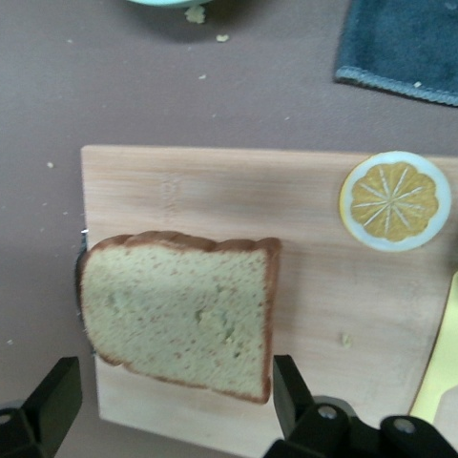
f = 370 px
Lining up the fingers on the lemon slice means moving them 0.123 m right and 0.072 m up.
Looking down the gripper's axis, the fingertips are behind the cutting board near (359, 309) by 0.071 m.
The cutting board is positioned to the gripper's right.
Measured from the camera, the lemon slice is 0.211 m away.
